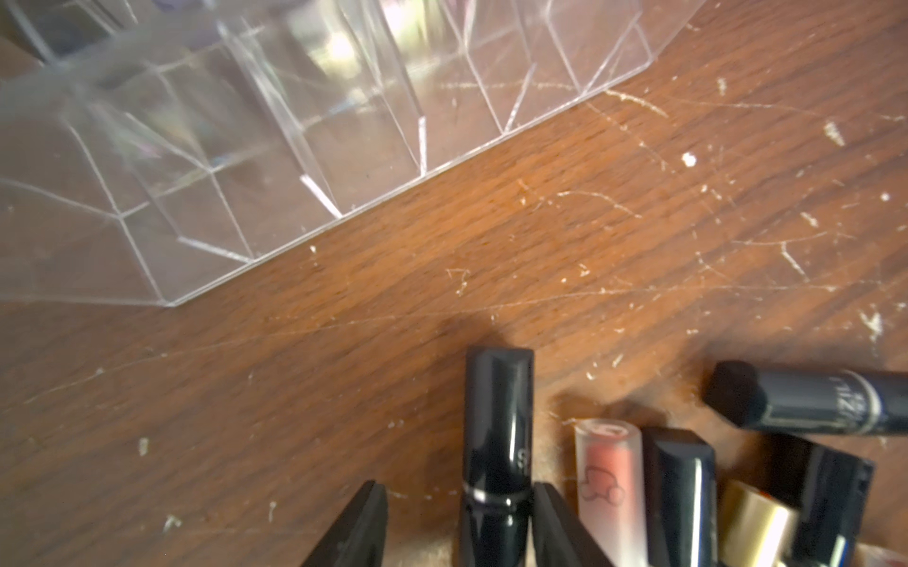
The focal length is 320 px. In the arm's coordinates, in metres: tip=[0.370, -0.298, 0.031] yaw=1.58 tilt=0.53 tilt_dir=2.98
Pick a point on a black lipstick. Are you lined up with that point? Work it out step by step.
Black lipstick: pixel (500, 431)
Spot straight below the gripper: (454, 489)
Gap right in the picture: about 0.011 m
Gap up in the picture: about 0.019 m
Picture right, in the arm's axes = (cos(yaw), sin(yaw)) = (cos(1.58), sin(1.58)) = (-0.009, 1.000)
Picture up, in the arm's axes = (-sin(yaw), cos(yaw)) = (-1.000, -0.009)
Move = gap right * picture right + gap up * picture up = 0.011 * (-0.009, 1.000) + 0.019 * (-1.000, -0.009) = (-0.019, 0.011) m
New position = tip + move = (0.370, -0.298) + (-0.019, 0.011) = (0.351, -0.287) m
Length of the move = sqrt((-0.019)^2 + 0.011^2) = 0.022 m
Lined up (within 0.02 m)? 0.022 >= 0.02, so no
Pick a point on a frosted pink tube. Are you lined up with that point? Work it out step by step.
Frosted pink tube: pixel (608, 485)
Spot straight below the gripper: (454, 489)
Gap right in the picture: about 0.044 m
Gap up in the picture: about 0.003 m
Picture right, in the arm's axes = (cos(yaw), sin(yaw)) = (cos(1.58), sin(1.58)) = (-0.009, 1.000)
Picture up, in the arm's axes = (-sin(yaw), cos(yaw)) = (-1.000, -0.009)
Move = gap right * picture right + gap up * picture up = 0.044 * (-0.009, 1.000) + 0.003 * (-1.000, -0.009) = (-0.003, 0.044) m
New position = tip + move = (0.370, -0.298) + (-0.003, 0.044) = (0.367, -0.254) m
Length of the move = sqrt((-0.003)^2 + 0.044^2) = 0.044 m
Lined up (within 0.02 m)? 0.044 >= 0.02, so no
